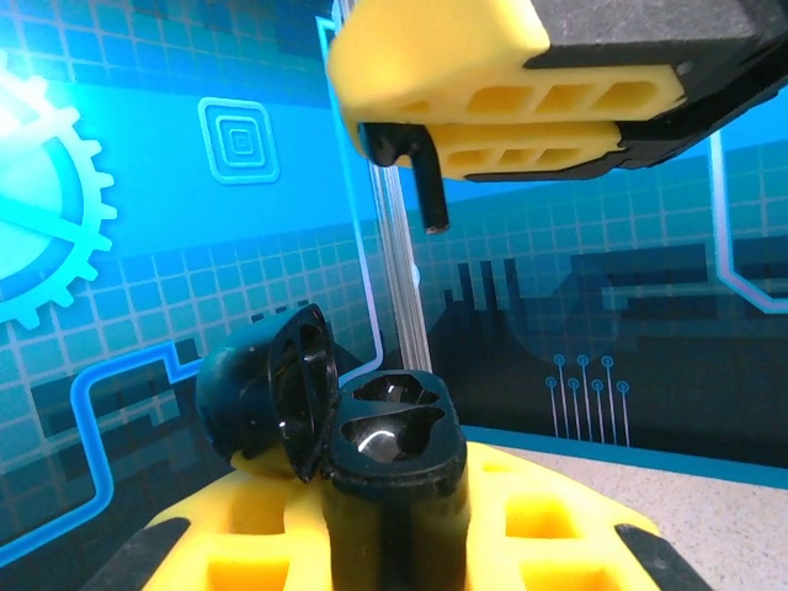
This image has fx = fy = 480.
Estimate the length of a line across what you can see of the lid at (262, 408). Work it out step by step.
Actual size: about 2.5 cm
Edge pixels: (251, 466), (283, 313)
Apparent size = sqrt((283 - 251)^2 + (466 - 313)^2) = 156 px
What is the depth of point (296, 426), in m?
0.067
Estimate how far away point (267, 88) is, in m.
0.704
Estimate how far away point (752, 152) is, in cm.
56.2
